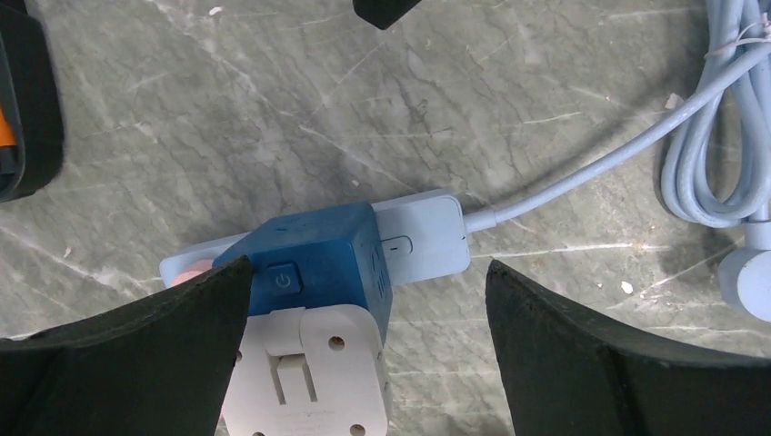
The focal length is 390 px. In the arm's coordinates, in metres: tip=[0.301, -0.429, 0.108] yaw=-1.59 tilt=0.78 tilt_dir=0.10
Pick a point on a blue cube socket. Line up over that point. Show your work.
Blue cube socket: at (318, 259)
Spot straight below the gripper: (372, 260)
Error right in the image ≈ -0.018 m
Error up in the image ≈ 0.004 m
Image right, in the arm's axes = (cos(yaw), sin(yaw)) = (cos(-1.59), sin(-1.59)) = (-0.019, -1.000)
Image up, in the arm's axes = (-sin(yaw), cos(yaw)) = (1.000, -0.019)
Move = error right × image right + error up × image up = -0.018 × (-0.019, -1.000) + 0.004 × (1.000, -0.019) = (0.004, 0.018) m
Goal = tip + move = (0.301, -0.429) + (0.004, 0.018) = (0.305, -0.411) m
Distance to move = √(0.004² + 0.018²) = 0.018 m
Lined up before the move (within 0.02 m)? 0.018 < 0.02, so yes
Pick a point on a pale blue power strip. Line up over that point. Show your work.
Pale blue power strip: at (427, 232)
Spot straight below the gripper: (372, 260)
Error right in the image ≈ 0.021 m
Error up in the image ≈ 0.005 m
Image right, in the arm's axes = (cos(yaw), sin(yaw)) = (cos(-1.59), sin(-1.59)) = (-0.019, -1.000)
Image up, in the arm's axes = (-sin(yaw), cos(yaw)) = (1.000, -0.019)
Move = error right × image right + error up × image up = 0.021 × (-0.019, -1.000) + 0.005 × (1.000, -0.019) = (0.005, -0.021) m
Goal = tip + move = (0.301, -0.429) + (0.005, -0.021) = (0.306, -0.450) m
Distance to move = √(0.005² + (-0.021)²) = 0.022 m
Lined up before the move (within 0.02 m)? 0.022 ≥ 0.02, so no
